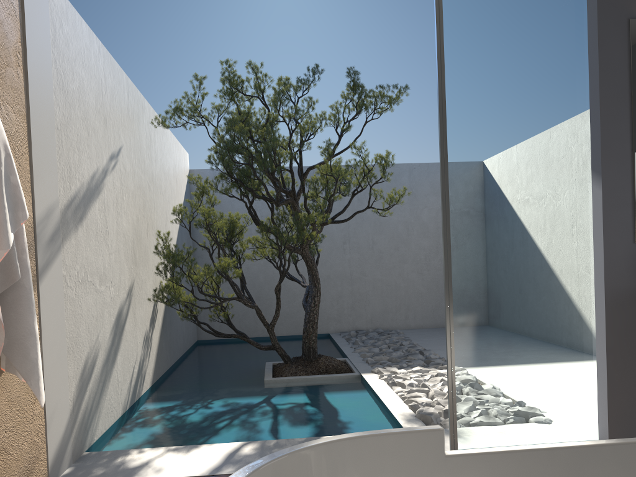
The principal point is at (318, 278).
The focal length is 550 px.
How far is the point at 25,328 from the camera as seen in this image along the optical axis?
2.52 metres

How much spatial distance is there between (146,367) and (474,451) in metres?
4.45

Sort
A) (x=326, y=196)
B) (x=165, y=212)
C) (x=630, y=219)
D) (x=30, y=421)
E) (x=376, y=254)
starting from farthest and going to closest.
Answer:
(x=376, y=254)
(x=165, y=212)
(x=326, y=196)
(x=630, y=219)
(x=30, y=421)

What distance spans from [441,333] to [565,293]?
208 inches

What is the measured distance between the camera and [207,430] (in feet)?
13.6

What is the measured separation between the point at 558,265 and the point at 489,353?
2.18 ft

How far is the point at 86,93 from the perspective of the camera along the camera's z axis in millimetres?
3961

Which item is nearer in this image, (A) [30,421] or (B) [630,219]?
(A) [30,421]

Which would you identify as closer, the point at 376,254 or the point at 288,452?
the point at 288,452

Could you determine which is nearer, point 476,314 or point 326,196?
point 476,314

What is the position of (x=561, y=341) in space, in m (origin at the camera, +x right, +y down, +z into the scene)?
(1.45, 0.37, 3.26)

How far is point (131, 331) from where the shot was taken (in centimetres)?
491

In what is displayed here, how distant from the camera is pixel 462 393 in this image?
127 inches

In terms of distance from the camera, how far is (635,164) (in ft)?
10.3

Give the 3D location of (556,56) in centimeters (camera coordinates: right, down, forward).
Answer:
(139, -130, 321)

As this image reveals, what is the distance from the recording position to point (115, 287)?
4.47 metres

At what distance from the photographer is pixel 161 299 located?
192 inches

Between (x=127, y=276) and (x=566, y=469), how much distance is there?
13.5ft

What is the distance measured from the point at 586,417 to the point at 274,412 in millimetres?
2371

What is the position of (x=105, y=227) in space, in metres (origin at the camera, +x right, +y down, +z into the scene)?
(-1.65, -0.40, 4.28)

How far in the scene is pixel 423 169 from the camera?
9112 millimetres

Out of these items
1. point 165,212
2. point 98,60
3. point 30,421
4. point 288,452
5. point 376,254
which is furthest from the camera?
point 376,254

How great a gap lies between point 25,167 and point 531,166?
2.82 m
